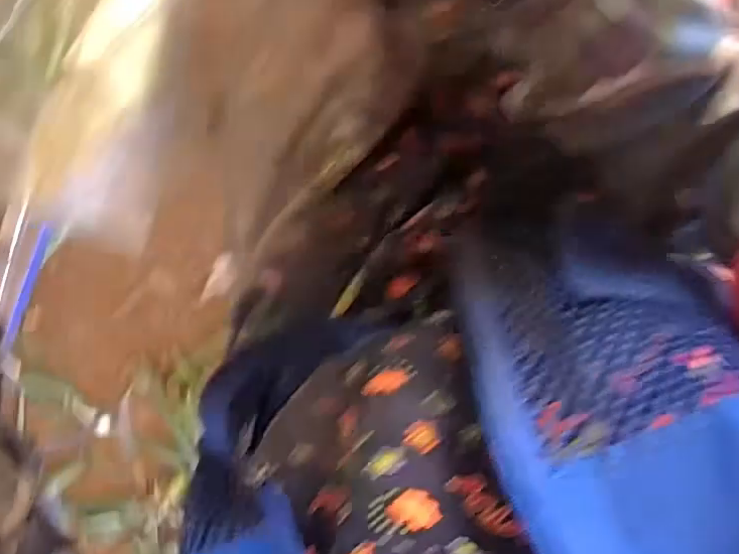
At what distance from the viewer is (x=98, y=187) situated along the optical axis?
1.276 ft

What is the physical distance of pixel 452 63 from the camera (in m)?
0.42

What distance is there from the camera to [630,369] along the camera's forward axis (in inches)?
8.44

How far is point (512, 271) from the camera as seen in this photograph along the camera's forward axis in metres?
0.28

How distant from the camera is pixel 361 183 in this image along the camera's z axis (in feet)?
1.28

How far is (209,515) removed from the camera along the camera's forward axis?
0.26 metres

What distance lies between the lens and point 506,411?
21.2 cm

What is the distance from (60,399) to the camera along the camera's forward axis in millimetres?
896

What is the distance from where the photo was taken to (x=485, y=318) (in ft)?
0.84
